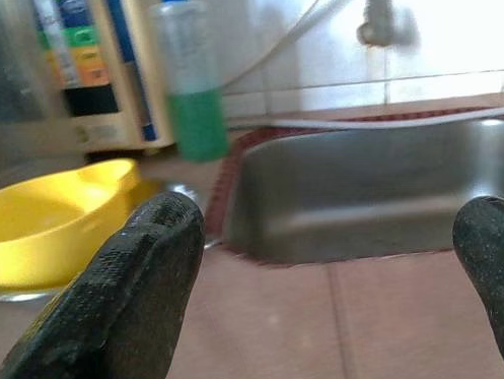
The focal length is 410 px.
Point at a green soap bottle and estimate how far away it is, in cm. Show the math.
Position in the image: (196, 114)
Edge pixels: (162, 66), (213, 58)
Apparent size = √((213 − 162)² + (66 − 58)²) = 52 px
Physical size ≈ 5.4 cm
Depth = focal length × physical size ÷ apparent size = 410 × 5.4 ÷ 52 = 42.6 cm
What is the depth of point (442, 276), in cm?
25.5
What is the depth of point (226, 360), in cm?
21.0
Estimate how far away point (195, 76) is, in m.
0.432
